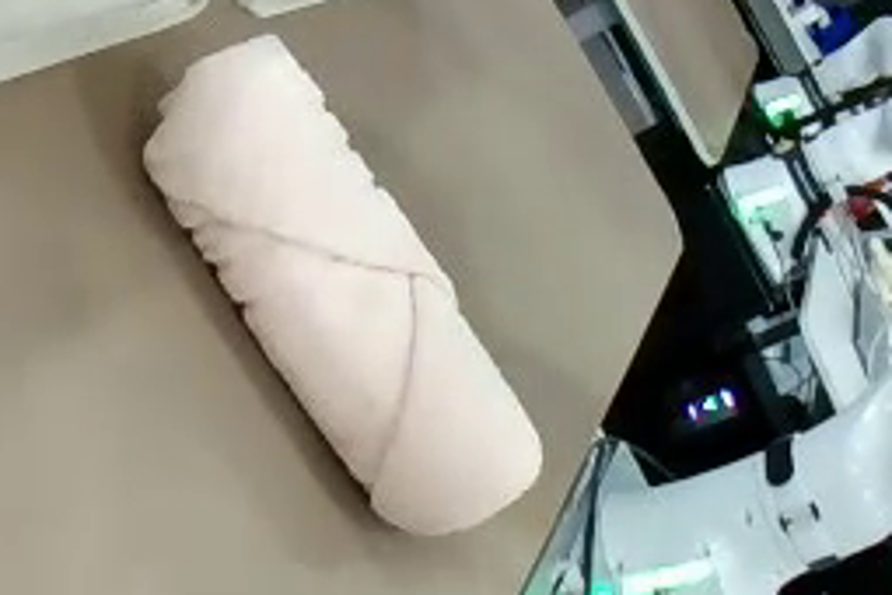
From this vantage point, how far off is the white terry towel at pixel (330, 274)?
It's about 48.5 cm away.
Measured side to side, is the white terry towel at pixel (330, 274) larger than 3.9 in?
Nope
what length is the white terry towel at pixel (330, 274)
Approximately 21.0 cm.
